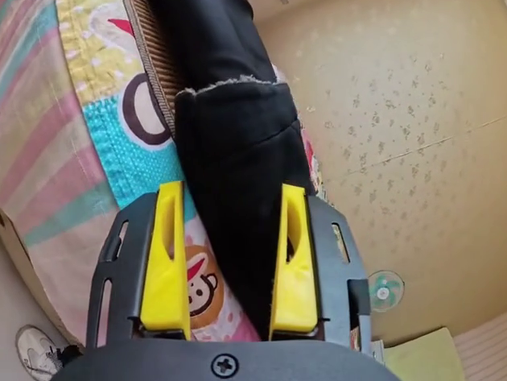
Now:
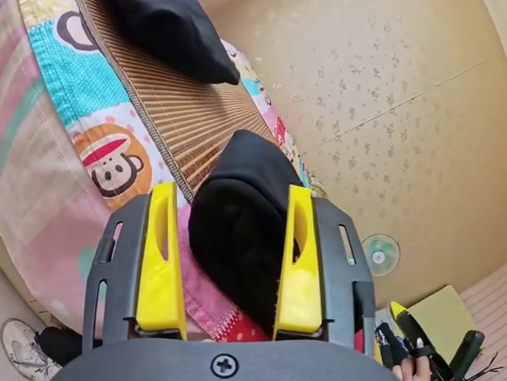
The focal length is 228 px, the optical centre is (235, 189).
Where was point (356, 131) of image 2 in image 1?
[381, 166]
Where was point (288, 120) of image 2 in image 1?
[317, 145]
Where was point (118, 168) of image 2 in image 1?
[198, 289]
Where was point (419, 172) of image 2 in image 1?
[436, 215]
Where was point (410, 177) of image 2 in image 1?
[426, 218]
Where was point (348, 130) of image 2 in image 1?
[374, 164]
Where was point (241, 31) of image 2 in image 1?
[283, 48]
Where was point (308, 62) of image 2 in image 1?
[345, 90]
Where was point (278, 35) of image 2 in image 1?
[319, 58]
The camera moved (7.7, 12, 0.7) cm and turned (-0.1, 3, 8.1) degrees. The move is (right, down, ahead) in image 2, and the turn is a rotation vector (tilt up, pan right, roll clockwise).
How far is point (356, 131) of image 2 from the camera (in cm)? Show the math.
Same point in image 1: (381, 166)
Lens distortion: too large to triangulate
Estimated depth ≈ 164.0 cm
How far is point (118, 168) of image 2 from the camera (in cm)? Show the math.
Same point in image 1: (198, 289)
Lens distortion: too large to triangulate
Estimated depth ≈ 19.8 cm
